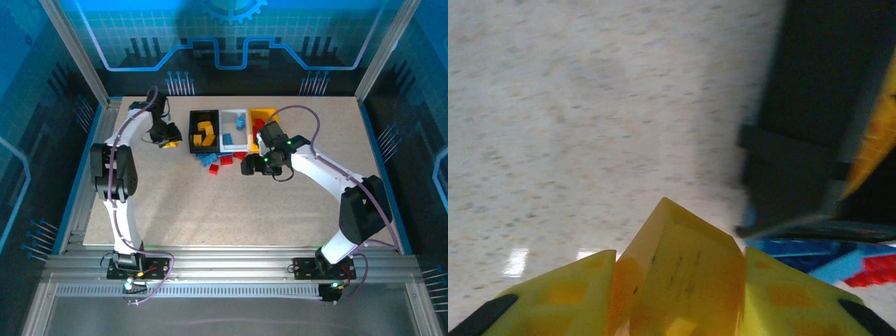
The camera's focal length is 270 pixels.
**Question:** The black bin seen at column 819, row 105 is how far from the camera in cm?
**Answer:** about 12 centimetres

**Question:** For this image, determine the depth of the spot at pixel column 628, row 185. [cm]
**Answer:** about 16 centimetres

**Question:** which is deeper the spot at pixel column 508, row 75 or the spot at pixel column 755, row 180
**Answer:** the spot at pixel column 755, row 180

